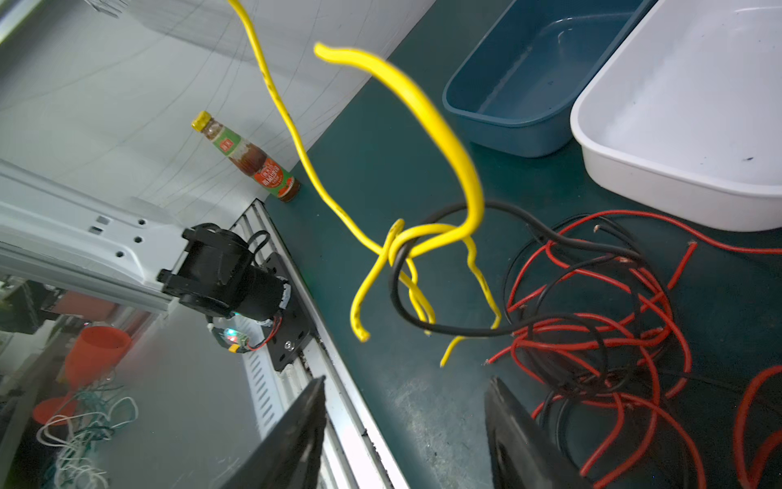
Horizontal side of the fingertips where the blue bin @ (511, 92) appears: right
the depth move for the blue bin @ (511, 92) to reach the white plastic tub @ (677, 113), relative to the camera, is closer
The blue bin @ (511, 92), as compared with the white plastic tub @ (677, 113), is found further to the left in the image.
